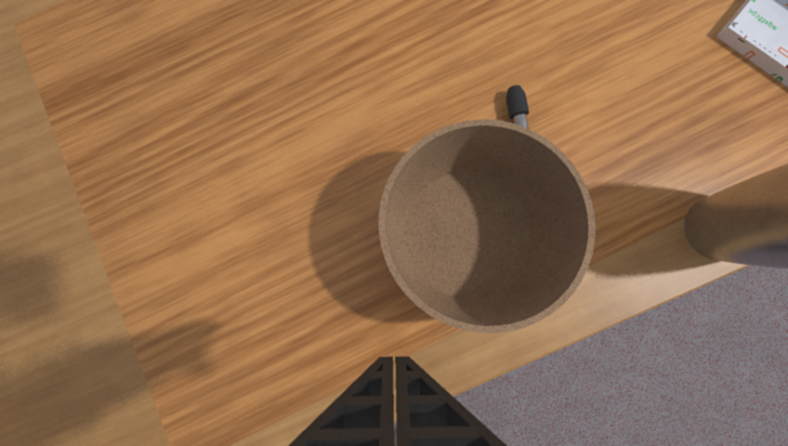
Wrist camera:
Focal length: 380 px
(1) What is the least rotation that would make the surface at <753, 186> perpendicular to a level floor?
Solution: ~6°
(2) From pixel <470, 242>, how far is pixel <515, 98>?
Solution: ~11 centimeters
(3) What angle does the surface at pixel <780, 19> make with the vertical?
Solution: ~90°
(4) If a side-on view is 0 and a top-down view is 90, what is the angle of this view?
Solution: ~82°
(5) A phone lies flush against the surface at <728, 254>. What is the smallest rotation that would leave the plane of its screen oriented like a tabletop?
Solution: ~82°
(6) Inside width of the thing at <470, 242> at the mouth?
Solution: ~12 centimeters
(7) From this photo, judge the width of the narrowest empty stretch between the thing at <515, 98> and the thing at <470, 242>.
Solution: ~3 centimeters
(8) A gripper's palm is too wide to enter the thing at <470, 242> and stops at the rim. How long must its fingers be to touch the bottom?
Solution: ~6 centimeters
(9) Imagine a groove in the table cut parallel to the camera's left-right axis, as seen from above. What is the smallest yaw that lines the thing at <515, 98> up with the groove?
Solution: ~82°
